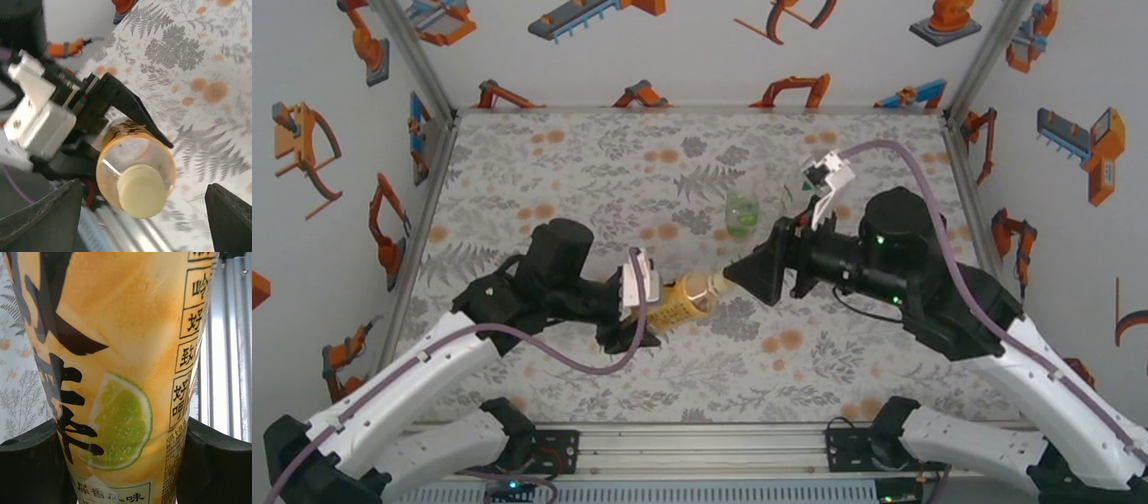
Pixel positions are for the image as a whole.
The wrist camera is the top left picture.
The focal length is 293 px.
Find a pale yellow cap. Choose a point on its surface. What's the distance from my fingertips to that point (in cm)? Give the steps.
Where the fingertips would meet: at (142, 187), depth ~ 14.9 cm
Pale yellow cap: at (143, 191), depth ~ 18.0 cm
Forward = object depth - fingertip depth = 18.0 - 14.9 = 3.1 cm
Right of the fingertips ~ 0.0 cm
Down from the fingertips ~ 0.6 cm
Distance = sqrt(forward**2 + right**2 + down**2) = sqrt(3.1**2 + 0.0**2 + 0.6**2) = 3.2 cm
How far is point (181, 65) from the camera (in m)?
0.614
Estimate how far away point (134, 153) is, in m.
0.215
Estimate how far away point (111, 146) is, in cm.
21.6
